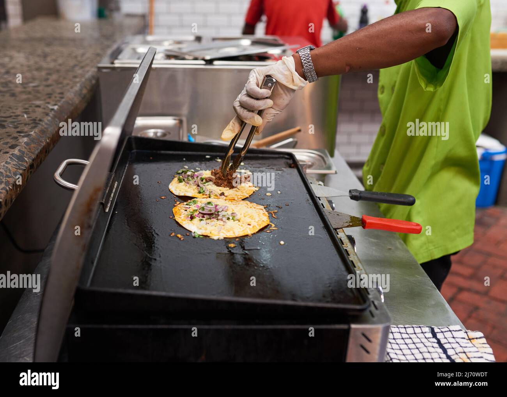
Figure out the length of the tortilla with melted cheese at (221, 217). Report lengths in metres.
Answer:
0.17
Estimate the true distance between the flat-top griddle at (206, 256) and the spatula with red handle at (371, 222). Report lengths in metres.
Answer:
0.35
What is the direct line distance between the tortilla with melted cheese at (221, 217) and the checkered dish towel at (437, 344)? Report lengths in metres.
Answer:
0.44
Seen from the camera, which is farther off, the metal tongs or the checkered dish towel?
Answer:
metal tongs
